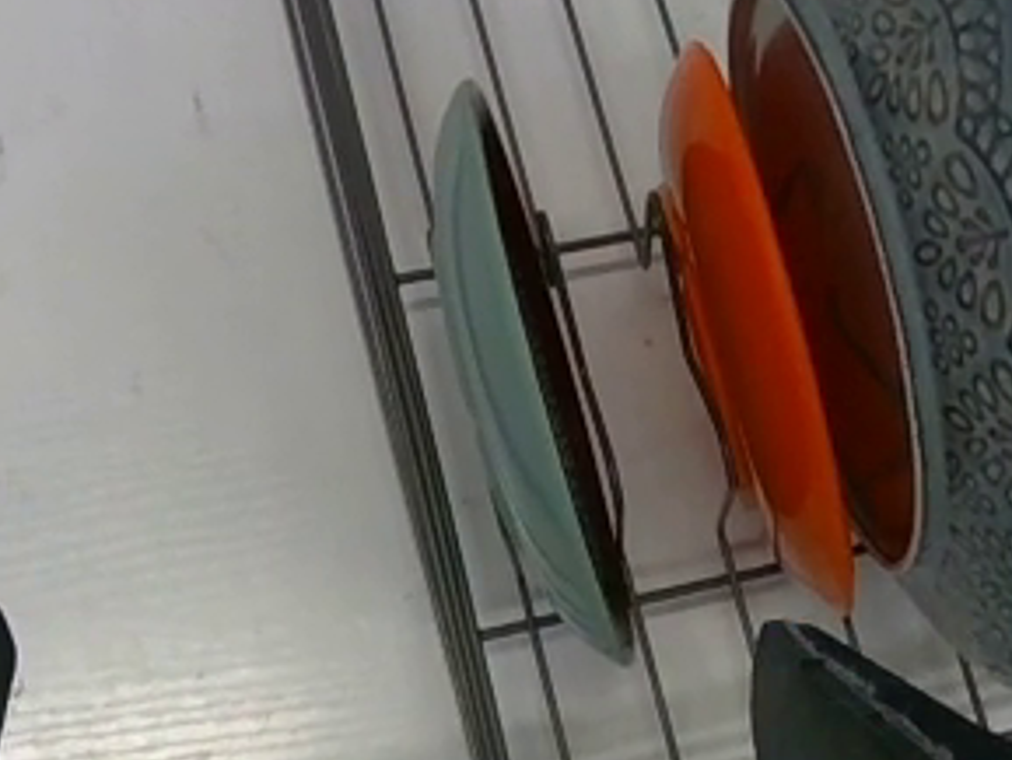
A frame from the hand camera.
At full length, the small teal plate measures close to 12 centimetres.
